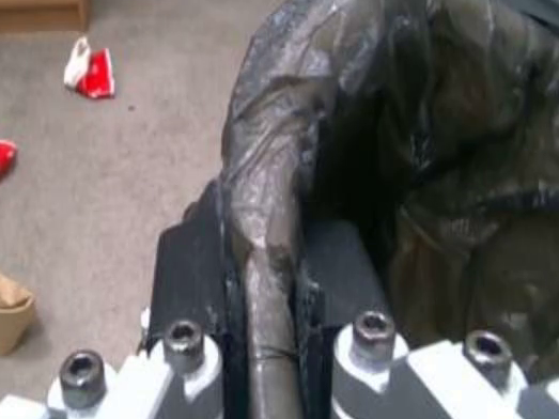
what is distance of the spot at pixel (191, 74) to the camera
~1.191 metres
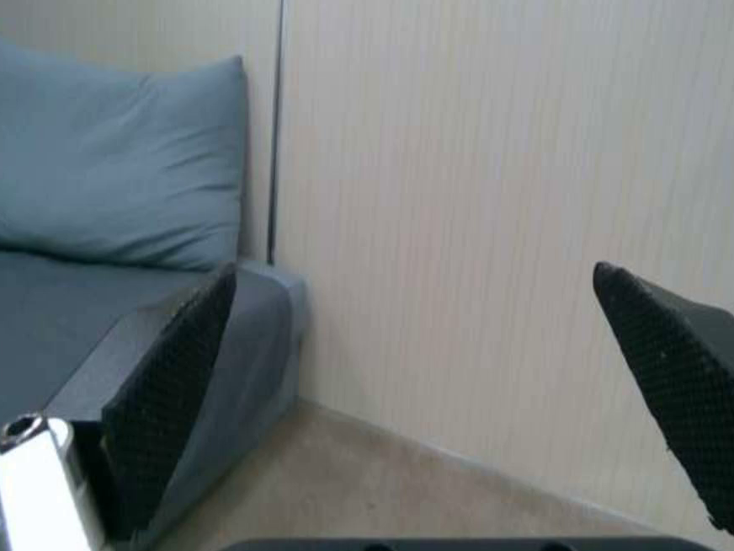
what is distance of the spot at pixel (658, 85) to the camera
~0.767 metres
